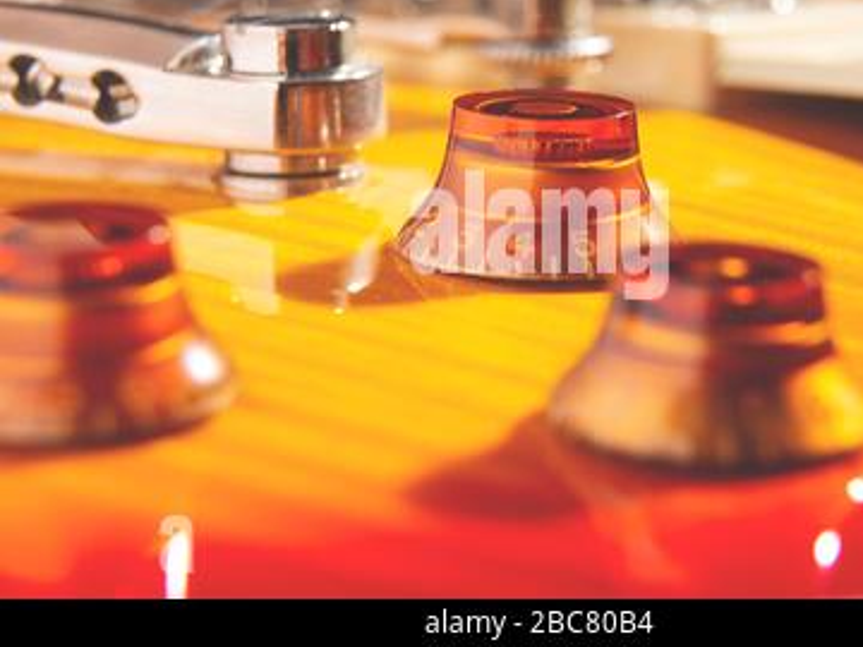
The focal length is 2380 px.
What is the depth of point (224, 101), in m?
0.28
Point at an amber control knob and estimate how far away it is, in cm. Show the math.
Location: (720, 370)
Edges: (562, 382), (837, 360)
Span in pixels = sqrt((837 - 562)**2 + (382 - 360)**2) = 276 px
True span ~ 2.3 cm
Distance = focal length * true span / span in pixels = 2380 * 2.3 / 276 = 19.8 cm
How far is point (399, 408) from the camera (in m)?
0.21
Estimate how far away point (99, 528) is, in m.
0.19
